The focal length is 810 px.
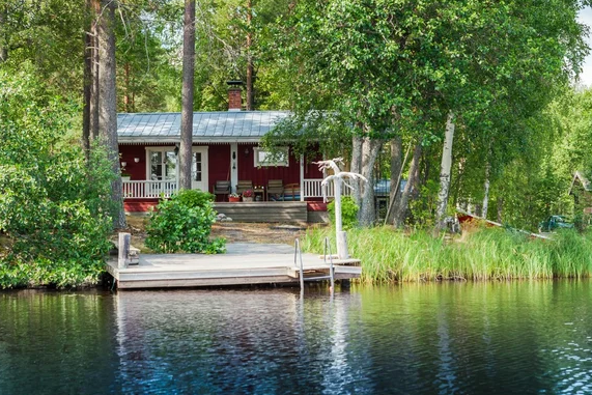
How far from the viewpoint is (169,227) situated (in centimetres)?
1968

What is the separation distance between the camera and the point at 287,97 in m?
29.8

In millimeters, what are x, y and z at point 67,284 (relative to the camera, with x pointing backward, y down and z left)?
(-17118, 1836, 4809)

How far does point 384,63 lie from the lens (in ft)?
65.4

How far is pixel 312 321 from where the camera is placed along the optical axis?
43.0ft

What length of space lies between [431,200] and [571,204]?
5.77m

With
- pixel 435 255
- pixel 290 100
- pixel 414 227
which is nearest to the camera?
pixel 435 255

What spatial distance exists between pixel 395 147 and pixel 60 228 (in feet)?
42.7

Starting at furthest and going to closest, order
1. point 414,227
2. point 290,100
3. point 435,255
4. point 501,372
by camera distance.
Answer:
1. point 290,100
2. point 414,227
3. point 435,255
4. point 501,372

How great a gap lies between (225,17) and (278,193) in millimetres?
8374

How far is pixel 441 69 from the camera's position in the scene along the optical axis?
1955 centimetres

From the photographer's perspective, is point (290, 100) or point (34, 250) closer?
point (34, 250)

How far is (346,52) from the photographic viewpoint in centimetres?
1972

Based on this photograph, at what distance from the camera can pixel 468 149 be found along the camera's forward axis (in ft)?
82.4

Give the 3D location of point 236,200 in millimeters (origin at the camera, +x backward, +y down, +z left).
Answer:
(-29611, 113, 2156)

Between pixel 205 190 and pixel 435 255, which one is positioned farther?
pixel 205 190

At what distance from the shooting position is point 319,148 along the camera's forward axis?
28432mm

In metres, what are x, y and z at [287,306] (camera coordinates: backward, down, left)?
(-14.84, 1.99, 0.15)

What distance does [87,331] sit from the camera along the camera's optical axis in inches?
484

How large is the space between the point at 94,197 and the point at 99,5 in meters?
6.38

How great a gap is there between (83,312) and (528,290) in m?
9.17

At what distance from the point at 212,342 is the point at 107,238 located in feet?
25.3

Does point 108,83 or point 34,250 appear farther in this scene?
point 108,83
